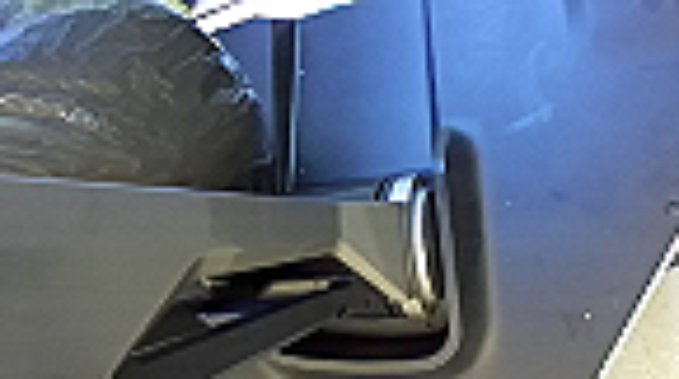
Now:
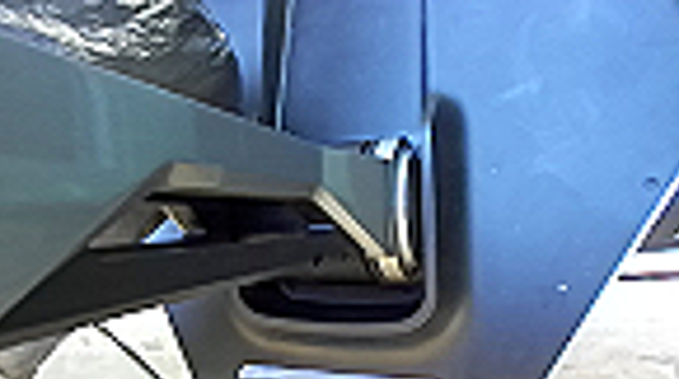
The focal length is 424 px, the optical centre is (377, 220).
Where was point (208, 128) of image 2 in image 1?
[229, 220]
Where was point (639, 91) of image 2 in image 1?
[652, 114]
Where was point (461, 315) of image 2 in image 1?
[485, 352]
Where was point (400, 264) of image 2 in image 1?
[423, 305]
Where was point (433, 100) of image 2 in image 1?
[443, 135]
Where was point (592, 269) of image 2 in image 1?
[617, 295]
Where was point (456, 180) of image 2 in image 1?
[472, 213]
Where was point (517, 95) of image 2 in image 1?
[527, 125]
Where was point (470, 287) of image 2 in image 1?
[493, 321]
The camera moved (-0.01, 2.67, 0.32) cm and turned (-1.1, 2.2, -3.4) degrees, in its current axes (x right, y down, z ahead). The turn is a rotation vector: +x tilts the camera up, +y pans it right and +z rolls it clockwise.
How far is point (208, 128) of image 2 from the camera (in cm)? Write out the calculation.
Same point in image 1: (229, 220)
Lens distortion: small
Corrected for the turn = (229, 220) rotated by (1.1, -2.2, 3.4) degrees = (211, 202)
Disparity in y = 202 − 128 = 74 px
Pixels from centre = 202 − 220 = -18 px
Depth = (focal length × move down − pixels from centre × move ahead) ÷ disparity = (424 × 2.67 − (-18) × 0.32) ÷ 74 = (1132.08 − (-5.76)) ÷ 74 = 1137.84 ÷ 74 = 15.4 cm
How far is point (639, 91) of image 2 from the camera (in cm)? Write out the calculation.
Same point in image 1: (652, 114)
Lens distortion: small
Corrected for the turn = (652, 114) rotated by (1.1, -2.2, 3.4) degrees = (636, 124)
Disparity in y = 124 − 91 = 33 px
Pixels from centre = 124 − 220 = -96 px
Depth = (focal length × move down − pixels from centre × move ahead) ÷ disparity = (424 × 2.67 − (-96) × 0.32) ÷ 33 = (1132.08 − (-30.72)) ÷ 33 = 1162.8 ÷ 33 = 35.2 cm
